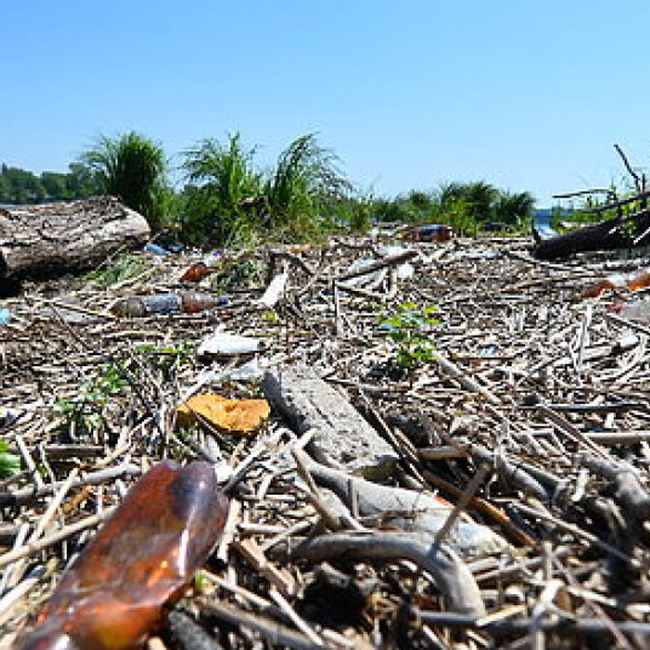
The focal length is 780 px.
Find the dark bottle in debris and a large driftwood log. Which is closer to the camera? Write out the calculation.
Dark bottle in debris: pixel (167, 303), depth ≈ 230.2 cm
Large driftwood log: pixel (15, 247), depth ≈ 289.7 cm
Compare the depths: 230.2 < 289.7
Answer: dark bottle in debris
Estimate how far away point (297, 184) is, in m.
4.213
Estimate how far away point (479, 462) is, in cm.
118.1
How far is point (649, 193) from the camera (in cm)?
260.8
